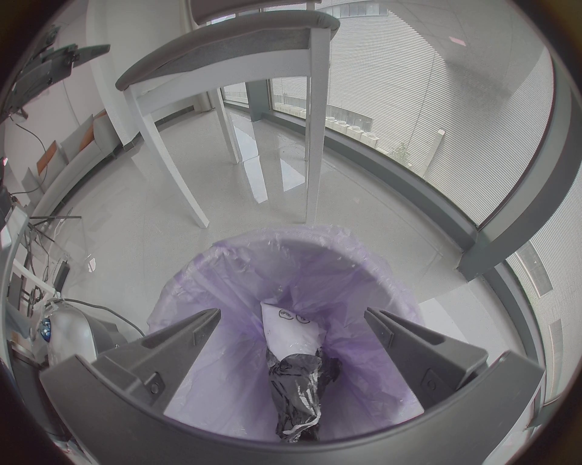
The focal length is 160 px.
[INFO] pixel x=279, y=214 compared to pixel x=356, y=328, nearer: pixel x=356, y=328
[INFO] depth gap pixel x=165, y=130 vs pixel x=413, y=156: 932 millimeters
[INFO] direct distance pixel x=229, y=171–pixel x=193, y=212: 308 millimeters
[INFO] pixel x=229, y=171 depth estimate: 623 millimeters
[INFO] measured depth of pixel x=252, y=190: 538 millimeters
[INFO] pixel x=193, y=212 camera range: 395 millimeters
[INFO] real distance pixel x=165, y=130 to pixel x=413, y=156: 2364 millimeters
